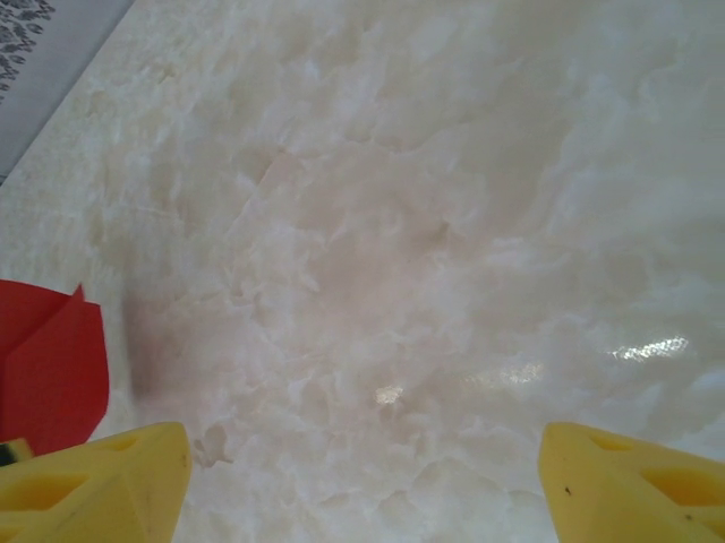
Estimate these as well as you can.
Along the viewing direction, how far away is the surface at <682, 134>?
approx. 15.5cm

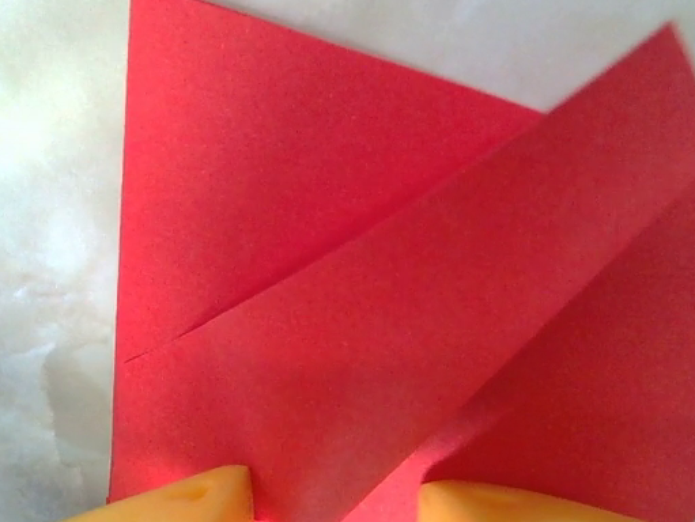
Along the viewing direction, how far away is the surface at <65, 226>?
approx. 9.1cm

